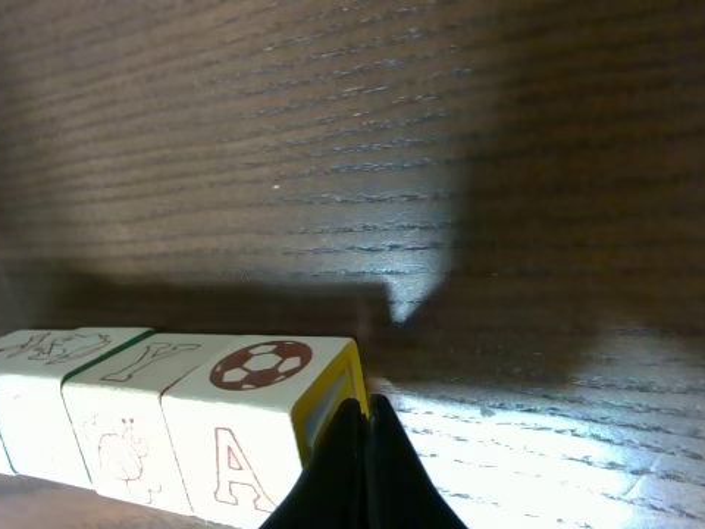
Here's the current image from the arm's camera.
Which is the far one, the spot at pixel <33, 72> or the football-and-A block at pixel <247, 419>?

spot at pixel <33, 72>

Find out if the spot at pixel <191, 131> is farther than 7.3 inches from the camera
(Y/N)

N

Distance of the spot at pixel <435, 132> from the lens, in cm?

8.6

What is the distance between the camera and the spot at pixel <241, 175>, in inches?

4.1

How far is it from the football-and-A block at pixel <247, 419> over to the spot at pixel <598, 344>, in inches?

2.5

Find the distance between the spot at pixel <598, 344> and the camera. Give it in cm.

8.4

